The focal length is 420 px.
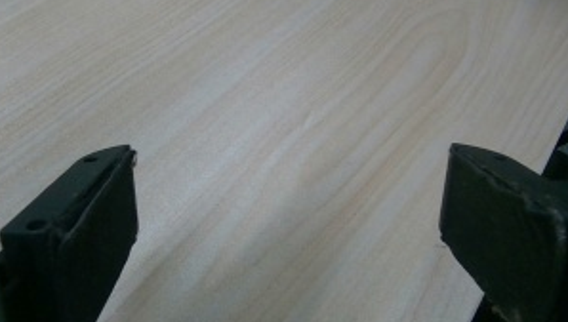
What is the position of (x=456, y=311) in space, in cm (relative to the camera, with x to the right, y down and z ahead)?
(5.2, 4.6, 13.1)

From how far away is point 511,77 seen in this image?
0.19 metres

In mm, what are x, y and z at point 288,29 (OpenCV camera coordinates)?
(2, -56, 173)

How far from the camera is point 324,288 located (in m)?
0.13

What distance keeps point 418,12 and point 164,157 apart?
13.7cm

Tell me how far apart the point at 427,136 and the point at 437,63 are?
1.58 inches

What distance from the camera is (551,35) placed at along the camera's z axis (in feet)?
0.68

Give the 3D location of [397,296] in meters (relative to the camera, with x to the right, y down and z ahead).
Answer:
(0.034, 0.041, 0.129)

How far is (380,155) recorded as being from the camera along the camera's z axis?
15.2 cm

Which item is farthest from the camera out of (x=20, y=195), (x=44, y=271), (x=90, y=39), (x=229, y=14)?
(x=229, y=14)

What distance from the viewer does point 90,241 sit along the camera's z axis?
0.236ft

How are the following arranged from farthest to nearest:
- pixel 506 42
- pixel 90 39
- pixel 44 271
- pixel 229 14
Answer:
pixel 506 42
pixel 229 14
pixel 90 39
pixel 44 271

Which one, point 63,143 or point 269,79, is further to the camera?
point 269,79

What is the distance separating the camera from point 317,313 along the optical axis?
12.2 cm

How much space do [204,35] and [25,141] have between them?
0.251 feet

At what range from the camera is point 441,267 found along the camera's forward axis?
0.14m

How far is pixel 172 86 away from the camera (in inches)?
5.84

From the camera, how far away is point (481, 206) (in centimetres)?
8.4

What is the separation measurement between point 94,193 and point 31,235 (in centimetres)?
1.6

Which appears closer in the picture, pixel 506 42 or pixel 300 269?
pixel 300 269

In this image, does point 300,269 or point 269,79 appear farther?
point 269,79

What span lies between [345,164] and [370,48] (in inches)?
2.35
